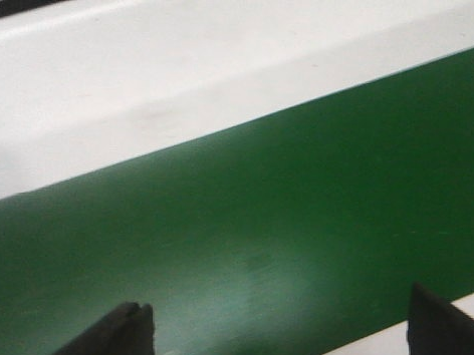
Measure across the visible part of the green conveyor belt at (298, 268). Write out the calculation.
Real size ≈ 14.3 cm
Endpoints: (251, 122), (325, 351)
Size in pixels = √((325 - 251)² + (351 - 122)²) = 241 px
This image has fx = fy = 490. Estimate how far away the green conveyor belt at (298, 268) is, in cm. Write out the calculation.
Distance from the camera = focal length × real size / size in pixels = 490 × 14.3 / 241 = 29.1 cm
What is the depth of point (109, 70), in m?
0.387
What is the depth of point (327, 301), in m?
0.279
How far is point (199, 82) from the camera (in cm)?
38.7
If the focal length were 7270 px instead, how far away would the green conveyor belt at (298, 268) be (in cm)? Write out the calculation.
Distance from the camera = focal length × real size / size in pixels = 7270 × 14.3 / 241 = 431.4 cm
